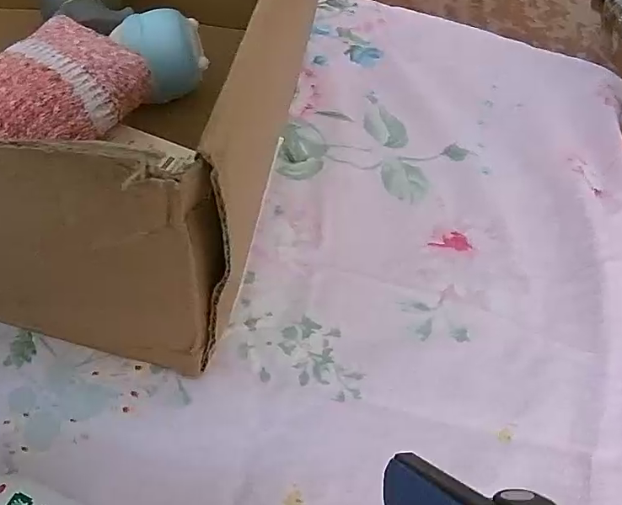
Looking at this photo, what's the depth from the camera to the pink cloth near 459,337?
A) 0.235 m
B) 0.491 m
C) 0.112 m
A
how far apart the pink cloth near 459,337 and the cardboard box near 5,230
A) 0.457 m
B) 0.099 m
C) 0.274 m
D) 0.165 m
D
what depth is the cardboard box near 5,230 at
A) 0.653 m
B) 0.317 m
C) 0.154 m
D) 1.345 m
C
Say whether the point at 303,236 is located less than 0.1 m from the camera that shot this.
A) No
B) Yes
A
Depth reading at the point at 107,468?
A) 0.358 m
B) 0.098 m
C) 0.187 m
C
